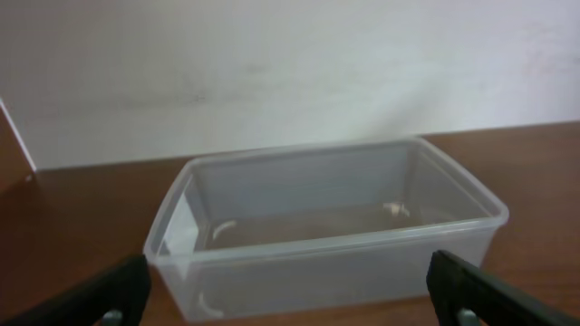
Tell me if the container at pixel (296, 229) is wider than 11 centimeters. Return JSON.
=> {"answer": true}
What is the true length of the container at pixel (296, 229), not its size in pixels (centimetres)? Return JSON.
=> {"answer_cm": 31.2}
